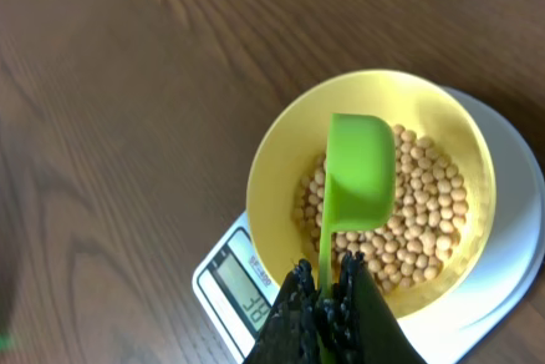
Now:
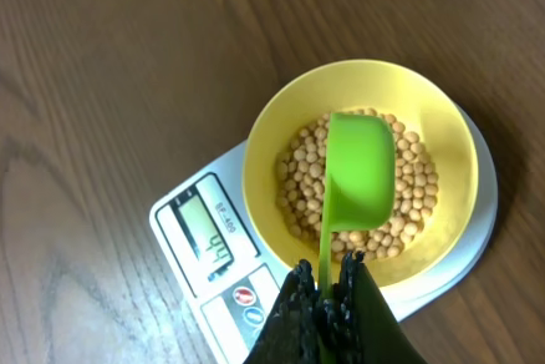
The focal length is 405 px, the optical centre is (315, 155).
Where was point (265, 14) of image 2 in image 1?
[268, 64]
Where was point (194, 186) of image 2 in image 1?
[227, 245]
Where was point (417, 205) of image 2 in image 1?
[446, 214]
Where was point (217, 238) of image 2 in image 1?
[256, 294]
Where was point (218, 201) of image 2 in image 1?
[250, 255]
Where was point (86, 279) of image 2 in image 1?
[149, 359]
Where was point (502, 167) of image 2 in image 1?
out of view
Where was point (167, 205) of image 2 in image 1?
[206, 269]
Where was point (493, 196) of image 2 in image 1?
[537, 185]
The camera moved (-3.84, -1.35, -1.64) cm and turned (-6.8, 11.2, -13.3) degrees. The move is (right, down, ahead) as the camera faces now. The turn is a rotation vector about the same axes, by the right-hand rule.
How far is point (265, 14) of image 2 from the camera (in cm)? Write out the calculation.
In image 1: (268, 64)
Lens distortion: small
Without the rotation = (268, 64) rotated by (6.8, -11.2, 13.3) degrees = (212, -11)
Disparity in x = 212 − 265 = -53 px
Pixels from centre = 212 − 315 = -103 px
Depth = (focal length × move right − pixels from centre × move ahead) / disparity = (405 × (-3.84) − (-103) × (-1.64)) / (-53) = (-1555.2 − 168.92) / (-53) = -1724.12 / (-53) = 32.5 cm
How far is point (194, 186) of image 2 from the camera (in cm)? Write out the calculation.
In image 1: (227, 245)
Lens distortion: small
Without the rotation = (227, 245) rotated by (6.8, -11.2, 13.3) degrees = (128, 167)
Disparity in x = 128 − 194 = -66 px
Pixels from centre = 128 − 315 = -187 px
Depth = (focal length × move right − pixels from centre × move ahead) / disparity = (405 × (-3.84) − (-187) × (-1.64)) / (-66) = (-1555.2 − 306.68) / (-66) = -1861.88 / (-66) = 28.2 cm
